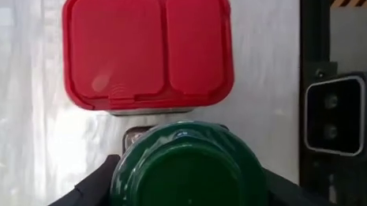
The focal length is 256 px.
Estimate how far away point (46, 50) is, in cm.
17.1
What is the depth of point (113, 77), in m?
0.09
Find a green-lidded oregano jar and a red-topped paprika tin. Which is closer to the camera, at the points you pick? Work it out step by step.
Green-lidded oregano jar: pixel (189, 192), depth ≈ 6.7 cm
Red-topped paprika tin: pixel (148, 46), depth ≈ 8.9 cm
Comparison: 6.7 < 8.9
Closer: green-lidded oregano jar
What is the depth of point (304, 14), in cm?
17.3
